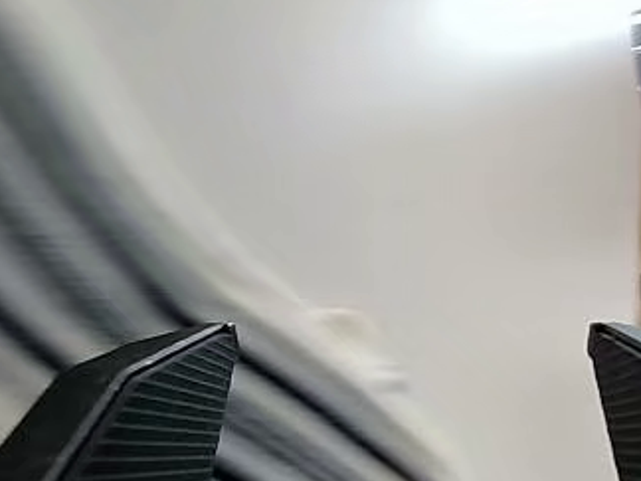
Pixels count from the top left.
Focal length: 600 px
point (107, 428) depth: 6.8cm
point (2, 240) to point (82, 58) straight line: 3.2cm
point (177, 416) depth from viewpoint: 8.4cm
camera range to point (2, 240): 9.2cm
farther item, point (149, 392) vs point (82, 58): point (82, 58)
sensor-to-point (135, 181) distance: 10.9cm
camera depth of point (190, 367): 9.0cm
